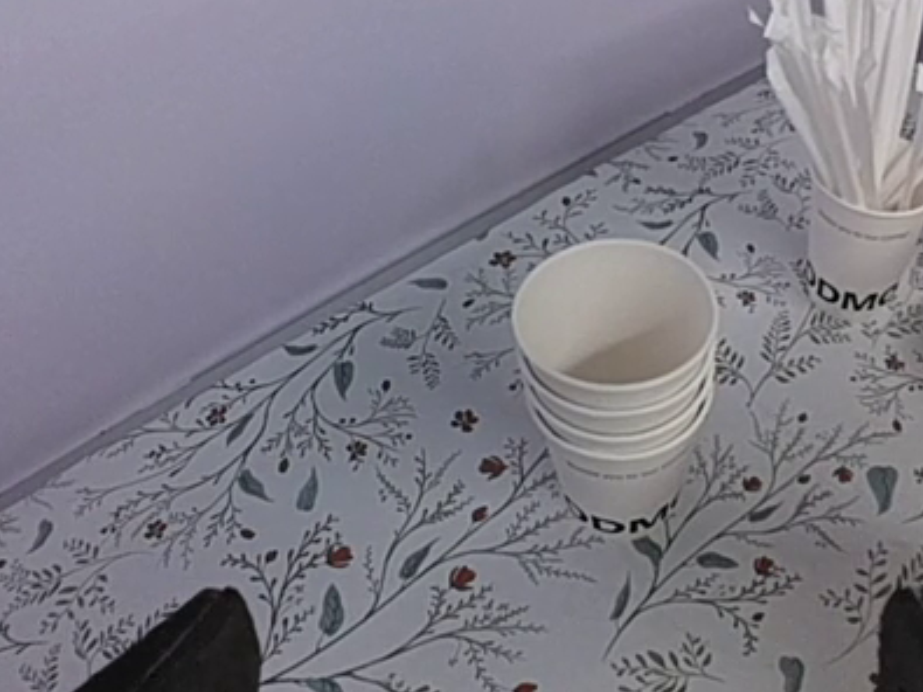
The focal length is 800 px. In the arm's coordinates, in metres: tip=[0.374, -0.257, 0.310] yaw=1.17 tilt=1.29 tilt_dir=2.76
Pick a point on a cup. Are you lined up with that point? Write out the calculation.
Cup: at (863, 248)
Spot straight below the gripper: below the image
Error right in the image ≈ 0.171 m
Error up in the image ≈ 0.311 m
Image right, in the arm's axes = (cos(yaw), sin(yaw)) = (cos(1.17), sin(1.17)) = (0.390, 0.921)
Image up, in the arm's axes = (-sin(yaw), cos(yaw)) = (-0.921, 0.390)
Move = error right * image right + error up * image up = 0.171 * (0.390, 0.921) + 0.311 * (-0.921, 0.390) = (-0.220, 0.279) m
Target = tip + move = (0.374, -0.257) + (-0.220, 0.279) = (0.154, 0.022) m
Distance to move = sqrt((-0.220)^2 + 0.279^2) = 0.355 m
Lined up (within 0.02 m)? 0.355 >= 0.02, so no
